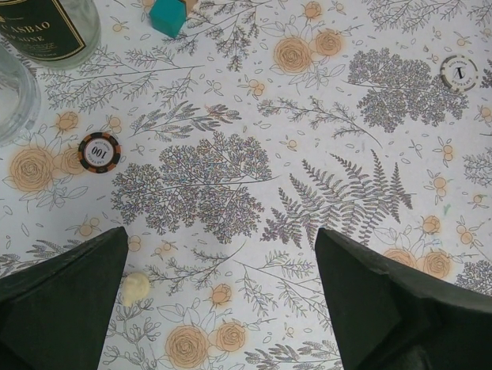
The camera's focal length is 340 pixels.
**Question:** What lateral correction lines the TCP up with the round token at (x=457, y=67)? Tell me briefly.
**Answer:** About 247 millimeters right.

**Question:** Tell me how much farther the gripper must advance to line up with the teal cube. Tell me briefly.
**Answer:** The teal cube is 248 millimeters ahead.

**Question:** Please tell me the depth of the round token at (x=457, y=67) as seen from the camera. Tell me briefly.
**Answer:** Close to 354 millimeters.

**Question:** Estimate how much forward motion is left before the fingertips come level with the poker chip at (x=99, y=152). Tell me briefly.
**Answer:** Looks like 155 millimeters.

**Question:** What lateral offset do the fingertips have to make up to be aligned with the poker chip at (x=99, y=152)? Tell me briefly.
**Answer:** For the poker chip at (x=99, y=152): 118 millimeters left.

